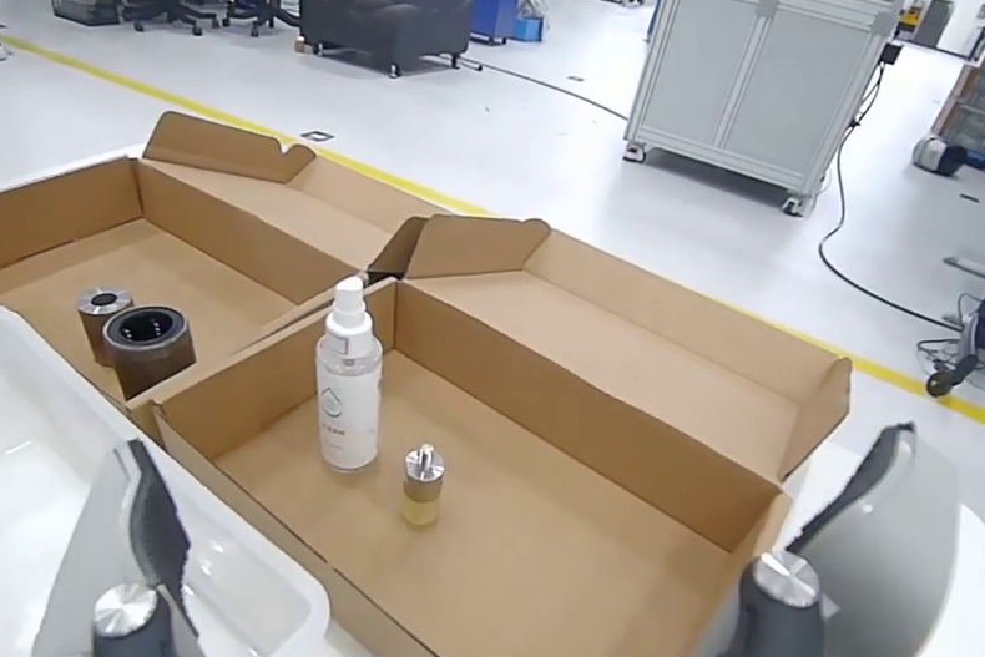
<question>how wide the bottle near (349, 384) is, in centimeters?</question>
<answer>3.8 centimeters</answer>
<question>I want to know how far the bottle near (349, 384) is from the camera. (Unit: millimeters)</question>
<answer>About 360 millimeters from the camera.</answer>
